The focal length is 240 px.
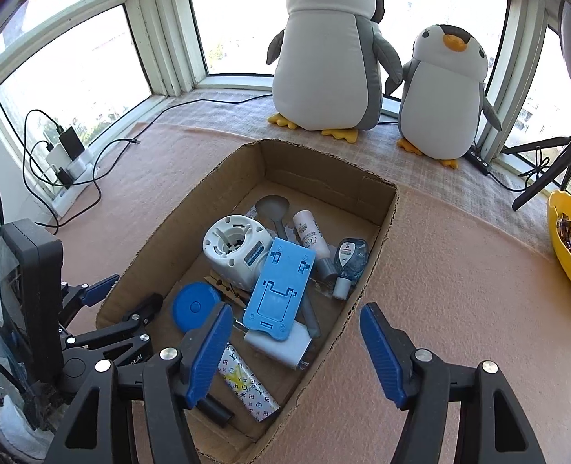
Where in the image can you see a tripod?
[549, 174]

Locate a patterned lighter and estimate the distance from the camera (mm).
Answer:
(247, 386), 159 mm

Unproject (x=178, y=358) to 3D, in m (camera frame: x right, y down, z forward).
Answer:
(-0.037, 0.043, 0.069)

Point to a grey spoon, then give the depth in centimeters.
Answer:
(272, 207), 26.7 centimeters

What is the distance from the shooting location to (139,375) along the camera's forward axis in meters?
0.063

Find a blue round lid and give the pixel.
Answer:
[194,308]

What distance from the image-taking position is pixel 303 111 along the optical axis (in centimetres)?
33.6

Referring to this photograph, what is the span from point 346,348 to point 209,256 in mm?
139

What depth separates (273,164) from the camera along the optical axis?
0.913 feet

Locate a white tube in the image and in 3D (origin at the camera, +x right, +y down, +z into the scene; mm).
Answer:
[312, 233], at (24, 2, 220)

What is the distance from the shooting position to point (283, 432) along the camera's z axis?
0.150 metres

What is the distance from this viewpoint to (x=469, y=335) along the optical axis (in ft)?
0.566

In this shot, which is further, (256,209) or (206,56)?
(206,56)

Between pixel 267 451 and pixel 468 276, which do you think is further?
pixel 468 276

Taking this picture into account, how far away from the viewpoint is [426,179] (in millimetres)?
291

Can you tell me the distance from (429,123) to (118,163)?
1.784ft

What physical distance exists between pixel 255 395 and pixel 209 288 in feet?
0.336

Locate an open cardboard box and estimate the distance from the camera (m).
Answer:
[334,167], 0.232 m

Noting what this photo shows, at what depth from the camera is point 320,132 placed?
36.1 centimetres

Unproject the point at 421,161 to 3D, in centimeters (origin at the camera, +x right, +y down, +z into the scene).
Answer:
(20.4, -11.0, 31.4)

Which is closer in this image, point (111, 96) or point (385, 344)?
point (385, 344)

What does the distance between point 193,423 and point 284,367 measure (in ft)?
0.343

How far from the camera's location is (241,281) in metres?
0.191
